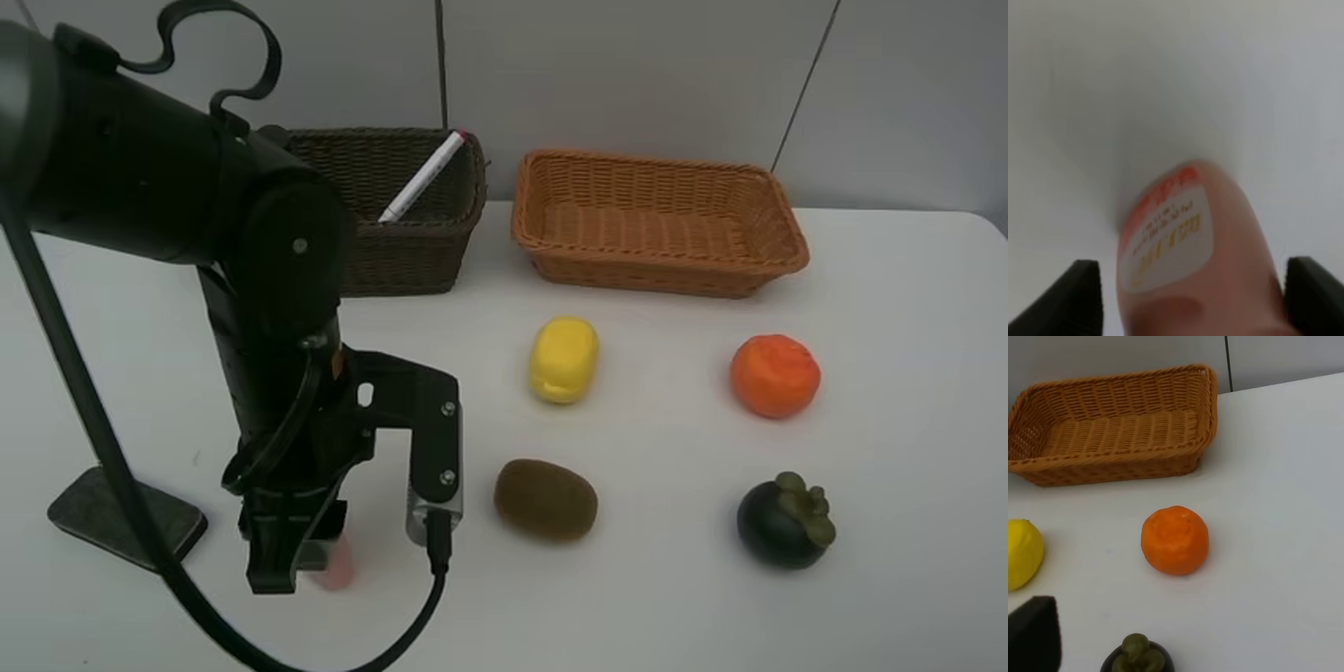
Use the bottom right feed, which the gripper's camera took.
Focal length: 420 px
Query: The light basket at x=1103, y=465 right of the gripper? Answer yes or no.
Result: no
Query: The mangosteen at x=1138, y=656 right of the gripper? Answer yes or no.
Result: no
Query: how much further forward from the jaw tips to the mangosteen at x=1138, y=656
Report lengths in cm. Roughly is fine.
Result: 17
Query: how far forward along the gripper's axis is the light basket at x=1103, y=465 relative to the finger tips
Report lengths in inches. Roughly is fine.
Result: 16
